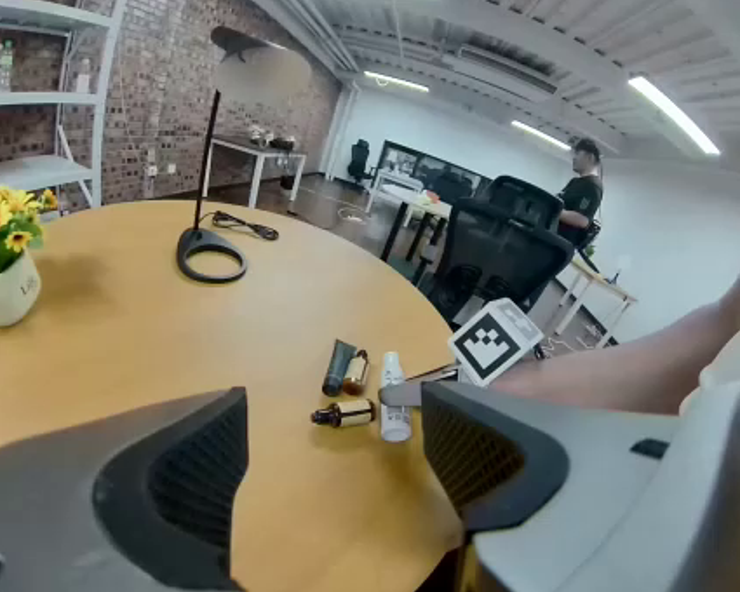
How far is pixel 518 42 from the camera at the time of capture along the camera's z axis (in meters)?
1.80

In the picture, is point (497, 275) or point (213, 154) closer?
point (497, 275)

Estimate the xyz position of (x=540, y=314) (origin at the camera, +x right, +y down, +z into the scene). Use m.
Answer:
(2.229, 0.293, 3.242)

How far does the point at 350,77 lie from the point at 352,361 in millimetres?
5931

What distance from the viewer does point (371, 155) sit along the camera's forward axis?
16.786 ft

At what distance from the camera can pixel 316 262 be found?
2.220 ft

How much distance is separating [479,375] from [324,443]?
0.642ft

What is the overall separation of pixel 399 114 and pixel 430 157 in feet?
3.73

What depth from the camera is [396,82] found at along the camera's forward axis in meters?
4.29

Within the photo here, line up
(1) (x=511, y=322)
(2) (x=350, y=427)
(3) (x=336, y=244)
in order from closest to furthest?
(1) (x=511, y=322)
(2) (x=350, y=427)
(3) (x=336, y=244)

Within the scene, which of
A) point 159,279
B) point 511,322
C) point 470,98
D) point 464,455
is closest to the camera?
point 464,455

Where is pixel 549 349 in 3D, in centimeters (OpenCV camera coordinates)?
(179.9, 57.6, 246.5)

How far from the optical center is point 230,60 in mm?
232

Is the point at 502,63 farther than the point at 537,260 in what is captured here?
Yes

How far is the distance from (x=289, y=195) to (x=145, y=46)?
281.8 cm

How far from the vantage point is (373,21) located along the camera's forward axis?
8.575 feet

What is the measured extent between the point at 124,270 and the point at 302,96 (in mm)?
4764

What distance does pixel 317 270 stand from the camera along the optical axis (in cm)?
64.3

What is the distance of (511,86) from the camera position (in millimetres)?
2835

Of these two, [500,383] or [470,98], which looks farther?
[470,98]

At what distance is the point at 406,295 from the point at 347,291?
0.17m

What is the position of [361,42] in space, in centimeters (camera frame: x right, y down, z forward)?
(-0.9, -409.3, 311.2)

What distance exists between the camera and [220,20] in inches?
57.28
